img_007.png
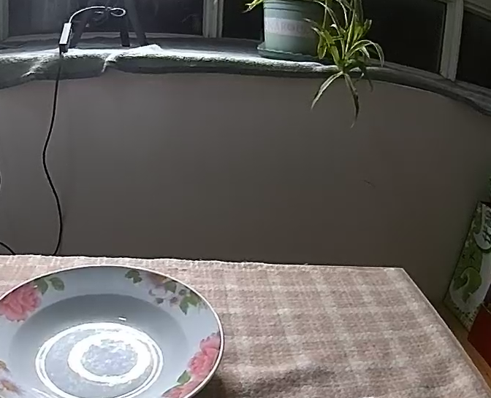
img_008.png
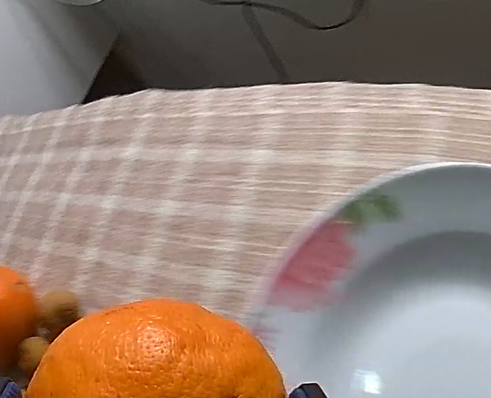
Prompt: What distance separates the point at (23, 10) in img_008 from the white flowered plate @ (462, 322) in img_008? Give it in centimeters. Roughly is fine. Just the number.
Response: 60

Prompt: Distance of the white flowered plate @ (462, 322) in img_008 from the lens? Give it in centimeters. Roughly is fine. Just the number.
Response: 17

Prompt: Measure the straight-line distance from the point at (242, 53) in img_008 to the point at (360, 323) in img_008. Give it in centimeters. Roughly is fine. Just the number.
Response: 52

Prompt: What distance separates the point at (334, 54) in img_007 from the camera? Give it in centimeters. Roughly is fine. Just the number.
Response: 59

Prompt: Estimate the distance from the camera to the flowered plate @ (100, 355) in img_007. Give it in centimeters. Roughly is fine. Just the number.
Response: 31

